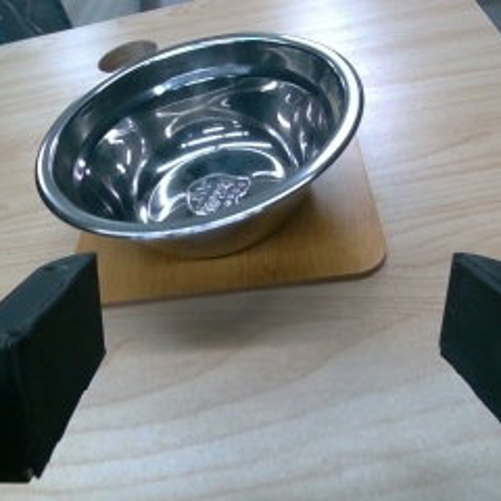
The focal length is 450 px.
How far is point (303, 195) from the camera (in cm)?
19.2
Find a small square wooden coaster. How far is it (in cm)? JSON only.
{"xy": [326, 245], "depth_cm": 18.8}
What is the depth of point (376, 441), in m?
0.138
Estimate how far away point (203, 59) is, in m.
0.230
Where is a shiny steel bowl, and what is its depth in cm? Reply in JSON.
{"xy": [184, 153], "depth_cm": 23.9}
